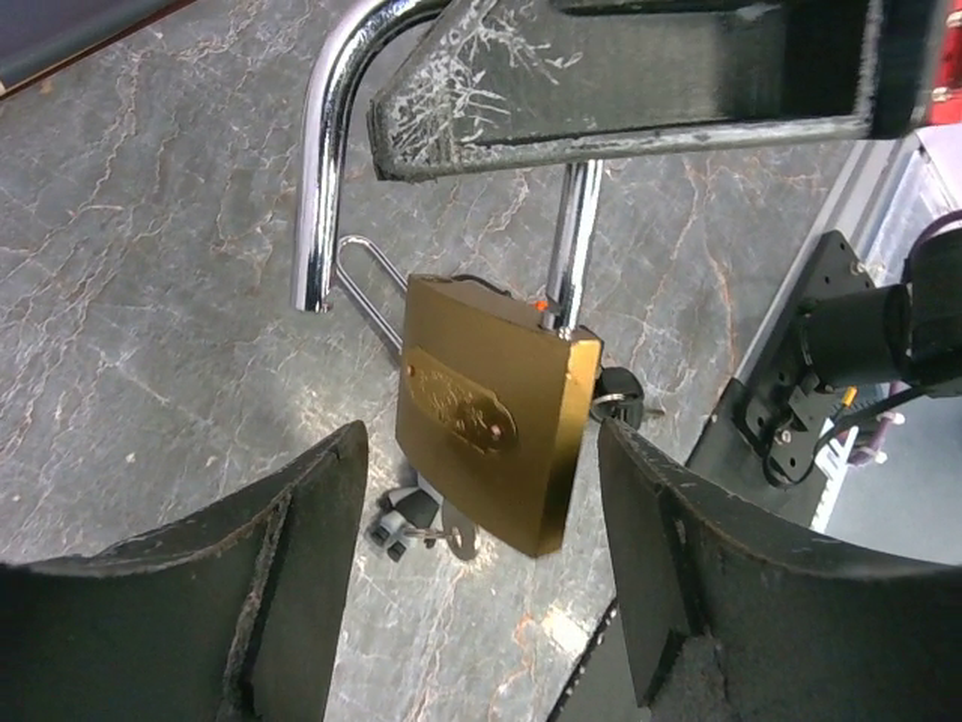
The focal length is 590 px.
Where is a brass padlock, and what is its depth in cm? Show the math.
Position in the image: (496, 390)
Edges: (466, 515), (508, 298)
Size in the image = sqrt((508 - 466)**2 + (515 - 298)**2) = 221 px
True size ~ 5.1 cm
Distance = focal length * true size / size in the image = 590 * 5.1 / 221 = 13.6 cm
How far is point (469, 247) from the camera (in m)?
0.293
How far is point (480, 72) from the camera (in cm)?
9.2
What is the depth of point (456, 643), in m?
0.261
